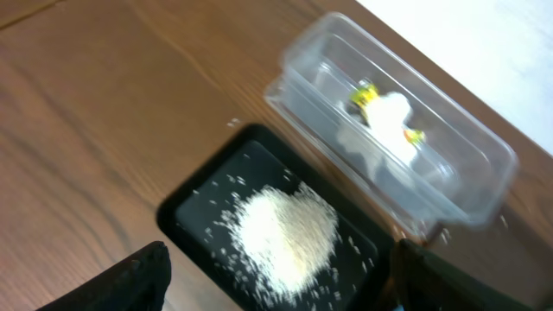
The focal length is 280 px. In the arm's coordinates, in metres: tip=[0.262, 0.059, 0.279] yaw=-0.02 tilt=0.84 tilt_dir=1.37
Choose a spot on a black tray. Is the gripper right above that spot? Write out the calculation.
Black tray: at (256, 159)
Where the gripper would land: (233, 261)
Gap right in the picture ≈ 0.024 m
Gap up in the picture ≈ 0.140 m
Picture right, in the arm's axes = (cos(yaw), sin(yaw)) = (cos(-0.02), sin(-0.02)) = (1.000, -0.020)
Picture up, in the arm's axes = (-sin(yaw), cos(yaw)) = (0.020, 1.000)
Move = gap right × picture right + gap up × picture up = 0.024 × (1.000, -0.020) + 0.140 × (0.020, 1.000) = (0.027, 0.140) m
New position = tip + move = (0.262, 0.059) + (0.027, 0.140) = (0.289, 0.199) m
Length of the move = √(0.027² + 0.140²) = 0.143 m
Lined up (within 0.02 m)? 0.143 ≥ 0.02, so no
